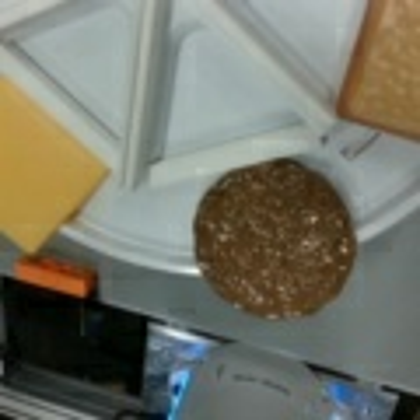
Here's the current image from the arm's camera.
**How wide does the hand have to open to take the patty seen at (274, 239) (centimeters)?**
Roughly 7.0 centimeters

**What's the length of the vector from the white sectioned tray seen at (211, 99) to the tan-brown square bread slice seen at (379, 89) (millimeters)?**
Roughly 69 millimeters

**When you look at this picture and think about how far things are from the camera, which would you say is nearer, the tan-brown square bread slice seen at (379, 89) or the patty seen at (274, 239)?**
The tan-brown square bread slice

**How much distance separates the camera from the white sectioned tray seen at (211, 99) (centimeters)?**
Roughly 22.1 centimeters

